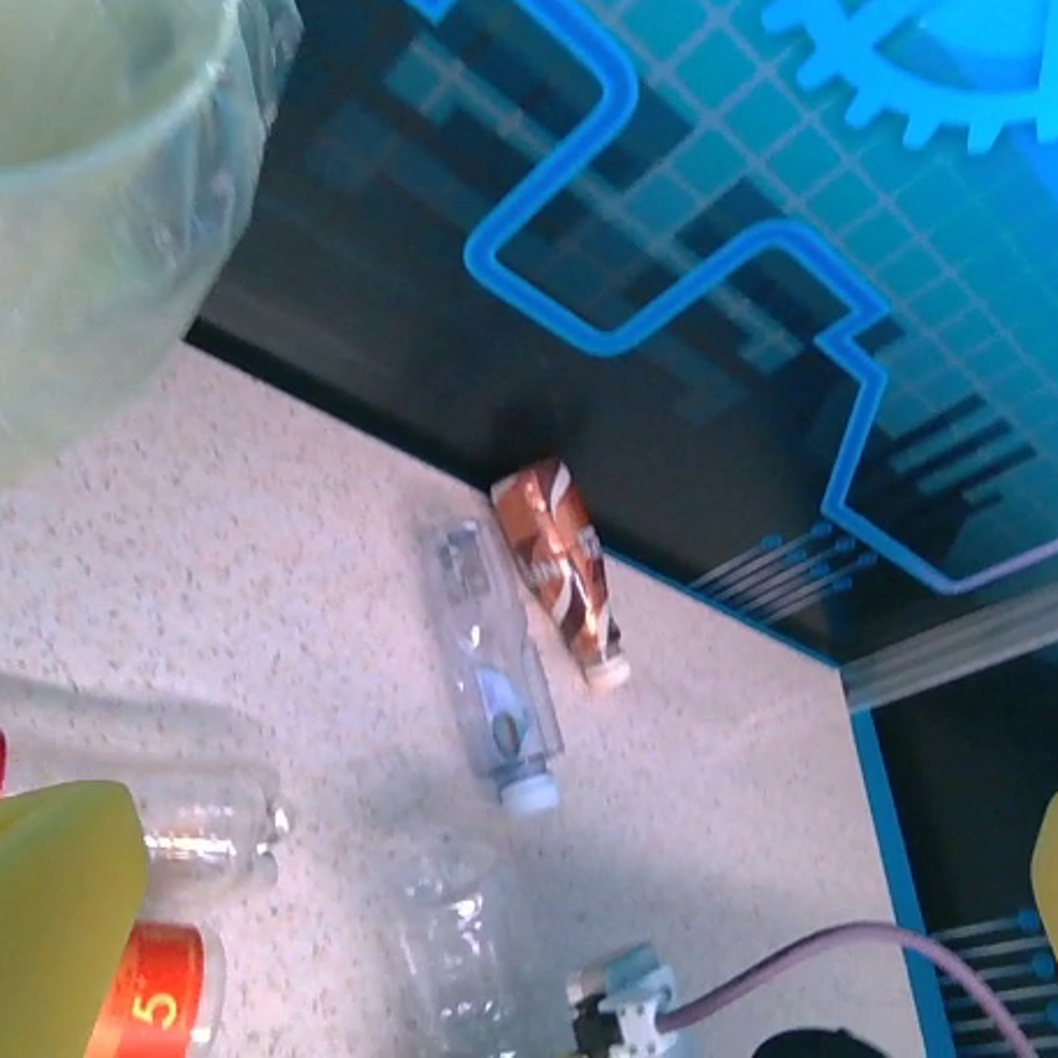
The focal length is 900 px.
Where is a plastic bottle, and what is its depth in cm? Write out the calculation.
Location: (505, 709)
Edge pixels: (457, 522), (530, 814)
Apparent size = sqrt((530 - 457)^2 + (814 - 522)^2) = 301 px
Real size: about 18.0 cm
Distance from the camera = focal length * real size / apparent size = 900 * 18.0 / 301 = 53.8 cm
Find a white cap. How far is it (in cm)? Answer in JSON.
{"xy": [535, 792], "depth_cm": 51.6}
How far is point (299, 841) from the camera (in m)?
0.444
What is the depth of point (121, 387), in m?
0.220
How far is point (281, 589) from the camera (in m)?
0.506
